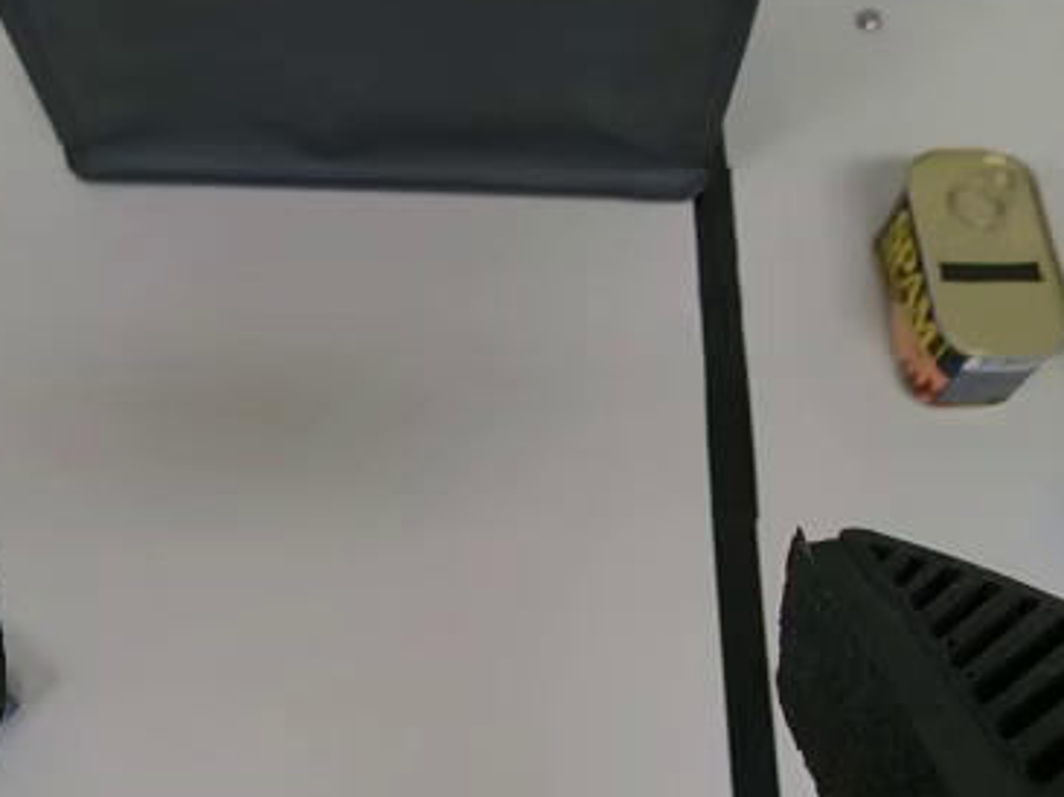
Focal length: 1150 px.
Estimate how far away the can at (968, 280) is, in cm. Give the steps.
Actual span ≈ 11.0 cm
Endpoints: (931, 152), (1004, 401)
Span in the image = √((1004 - 931)² + (401 - 152)²) = 259 px
Depth = focal length · actual span / span in the image = 1150 · 11.0 / 259 = 48.8 cm
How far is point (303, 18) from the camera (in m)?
0.448
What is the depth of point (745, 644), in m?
0.446
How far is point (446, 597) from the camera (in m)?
0.453
